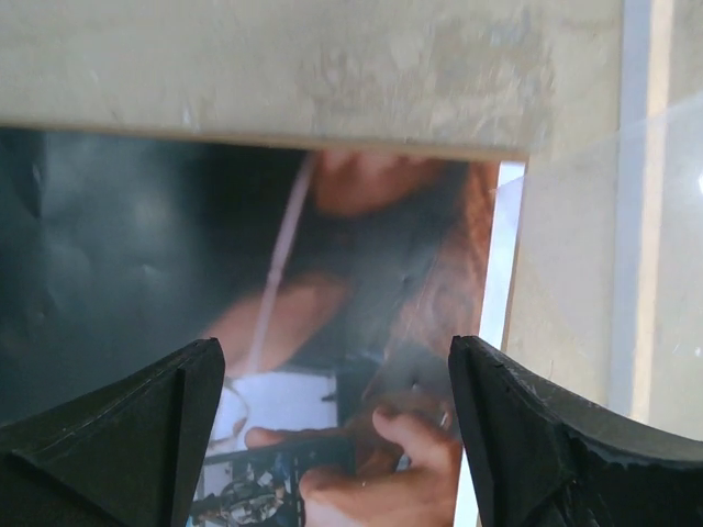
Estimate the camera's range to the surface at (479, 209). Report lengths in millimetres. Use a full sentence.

The z-distance from the camera to the surface at (479, 209) is 266 millimetres.

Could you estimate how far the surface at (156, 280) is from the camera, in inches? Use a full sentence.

In camera coordinates, the surface at (156, 280) has a depth of 9.3 inches.

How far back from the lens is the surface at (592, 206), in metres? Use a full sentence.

Measured from the camera, the surface at (592, 206) is 0.289 metres away.

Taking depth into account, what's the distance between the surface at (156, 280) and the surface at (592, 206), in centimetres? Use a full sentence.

The 3D distance between the surface at (156, 280) and the surface at (592, 206) comes to 25.6 centimetres.

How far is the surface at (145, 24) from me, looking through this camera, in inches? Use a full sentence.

Relative to the camera, the surface at (145, 24) sits at a depth of 8.5 inches.

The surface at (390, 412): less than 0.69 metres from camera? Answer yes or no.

Yes

